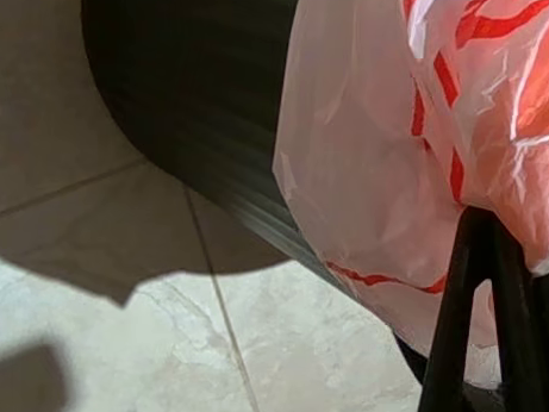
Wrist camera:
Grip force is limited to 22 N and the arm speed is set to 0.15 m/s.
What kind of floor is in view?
It is a light-coloured tiled floor, partly in sunlight and partly in shadow.
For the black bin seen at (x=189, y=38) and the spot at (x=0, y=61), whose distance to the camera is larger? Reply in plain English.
In this photo, of the black bin seen at (x=189, y=38) and the spot at (x=0, y=61), the more distant one is the spot at (x=0, y=61).
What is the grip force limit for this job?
The grip force limit is 22 N.
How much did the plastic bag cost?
Can't tell from the photo.
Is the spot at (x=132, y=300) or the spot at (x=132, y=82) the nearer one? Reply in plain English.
In the depth comparison of the spot at (x=132, y=300) and the spot at (x=132, y=82), the closer one is the spot at (x=132, y=82).
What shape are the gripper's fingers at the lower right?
They are long and narrow, spreading apart toward the bottom of the photo.
